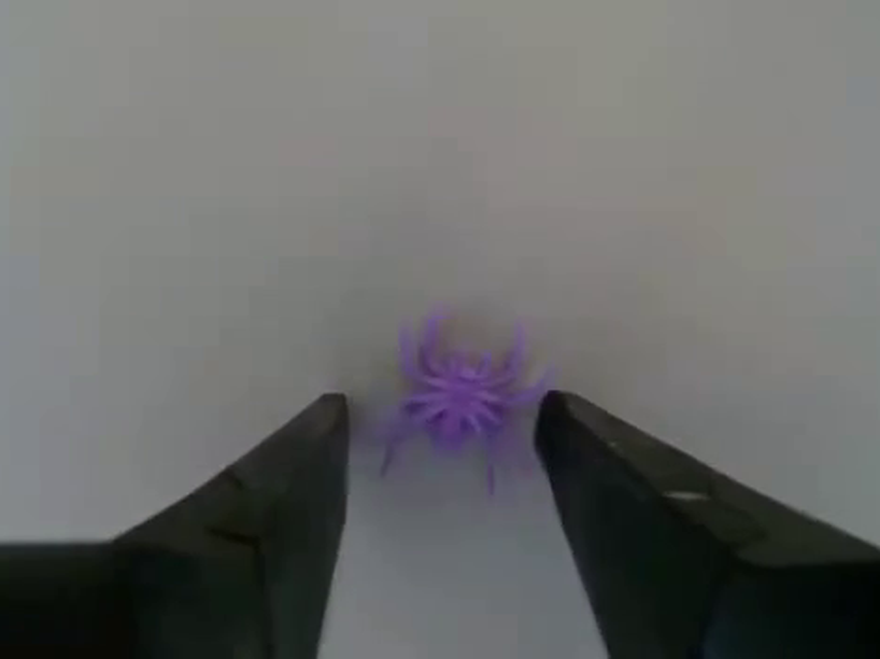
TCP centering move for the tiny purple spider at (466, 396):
right by 2 mm, up by 7 mm
